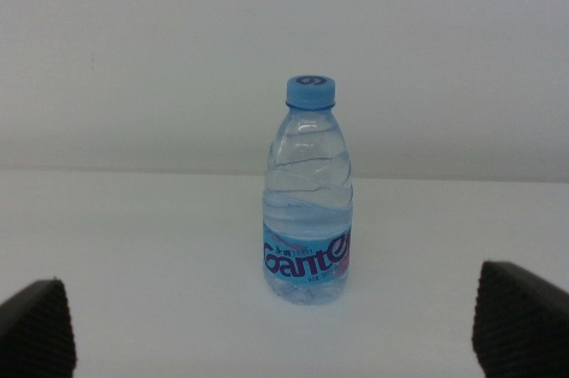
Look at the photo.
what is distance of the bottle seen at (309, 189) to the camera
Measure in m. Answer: Roughly 0.348 m.
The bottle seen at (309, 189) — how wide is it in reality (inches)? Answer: About 2.3 in across.
